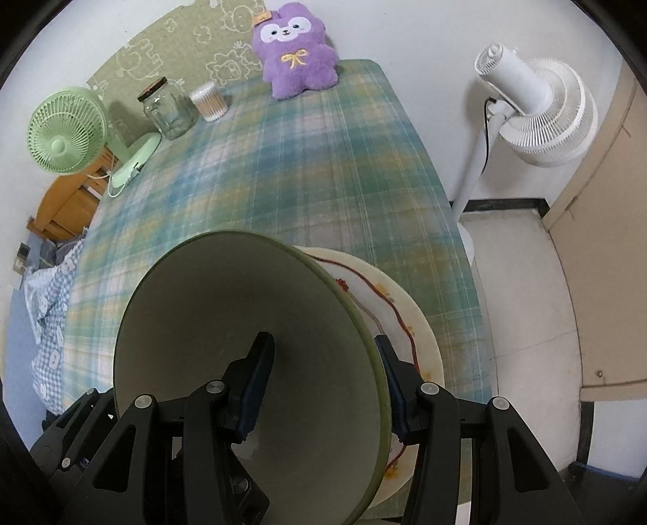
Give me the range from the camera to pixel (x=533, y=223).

Approximately 34.1 in.

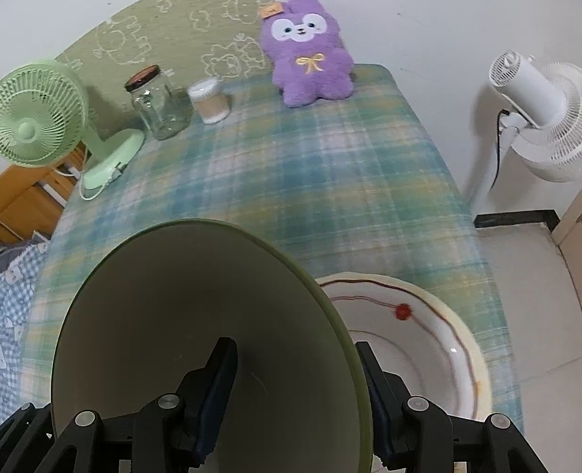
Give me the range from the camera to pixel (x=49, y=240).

Approximately 32.7 in.

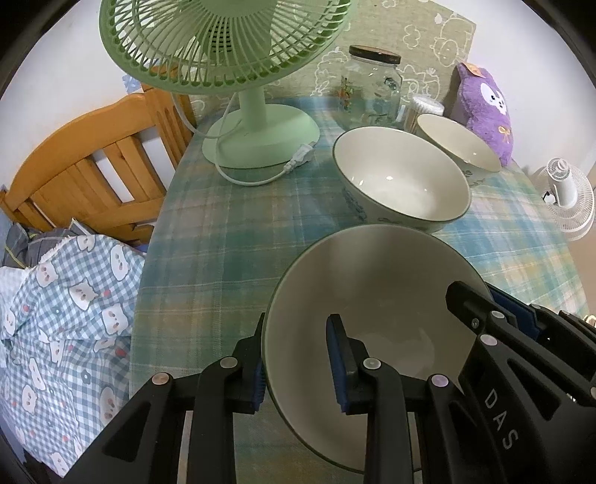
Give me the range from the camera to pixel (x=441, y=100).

Approximately 13.2 in.

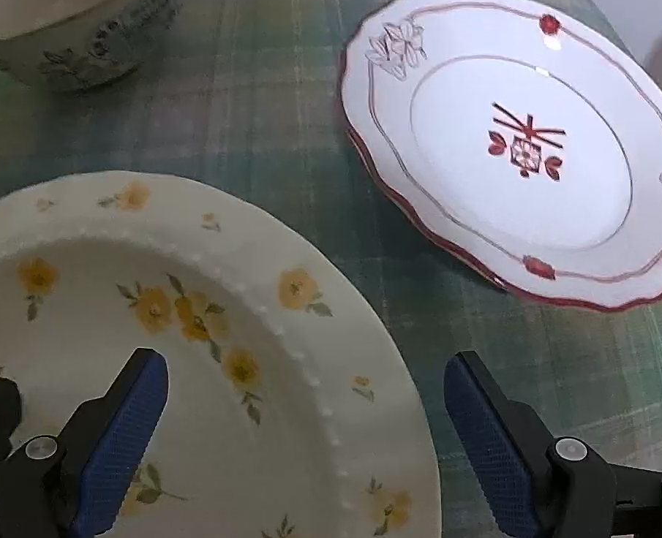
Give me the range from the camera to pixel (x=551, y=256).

Approximately 5.9 in.

